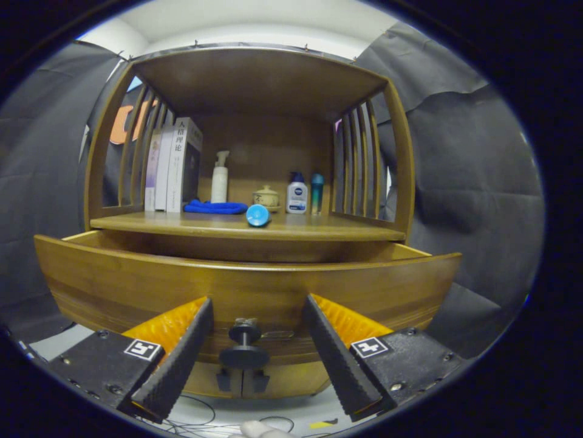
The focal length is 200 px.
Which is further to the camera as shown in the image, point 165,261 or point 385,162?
point 385,162

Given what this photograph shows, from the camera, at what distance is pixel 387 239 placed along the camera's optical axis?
29.5 centimetres

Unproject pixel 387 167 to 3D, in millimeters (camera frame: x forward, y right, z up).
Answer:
(930, 527, 311)

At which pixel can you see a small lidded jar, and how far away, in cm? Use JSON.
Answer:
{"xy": [265, 197], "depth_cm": 50.7}

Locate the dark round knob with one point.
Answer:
(244,348)

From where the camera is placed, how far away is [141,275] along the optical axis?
0.12 meters

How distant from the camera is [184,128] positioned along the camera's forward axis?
1.204 feet

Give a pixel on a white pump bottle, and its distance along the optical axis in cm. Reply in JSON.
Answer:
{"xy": [218, 177], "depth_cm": 50.5}

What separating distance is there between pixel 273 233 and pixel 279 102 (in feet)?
1.50

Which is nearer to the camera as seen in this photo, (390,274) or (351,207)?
(390,274)

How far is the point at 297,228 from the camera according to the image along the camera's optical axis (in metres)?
0.29

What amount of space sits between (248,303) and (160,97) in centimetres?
58.4

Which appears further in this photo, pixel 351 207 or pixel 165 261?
pixel 351 207

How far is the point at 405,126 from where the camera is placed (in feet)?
0.90

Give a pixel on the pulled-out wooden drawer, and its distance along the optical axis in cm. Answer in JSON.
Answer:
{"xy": [246, 286], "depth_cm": 13.7}

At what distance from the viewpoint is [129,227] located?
201mm

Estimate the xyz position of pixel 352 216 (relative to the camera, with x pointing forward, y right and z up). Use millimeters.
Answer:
(485, 157, 6)

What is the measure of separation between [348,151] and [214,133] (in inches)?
16.20

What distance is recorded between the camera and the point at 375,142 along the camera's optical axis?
381 mm

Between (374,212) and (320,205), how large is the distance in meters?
0.22

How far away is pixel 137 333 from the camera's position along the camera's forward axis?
0.06 m
